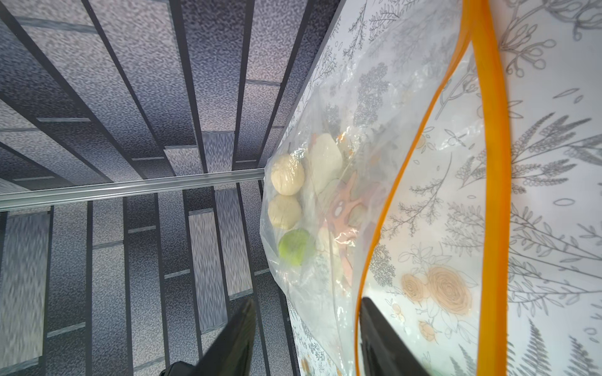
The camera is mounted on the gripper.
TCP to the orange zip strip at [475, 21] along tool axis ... 12.1 cm
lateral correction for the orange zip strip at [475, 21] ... 12.0 cm to the right
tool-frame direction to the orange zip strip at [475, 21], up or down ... up
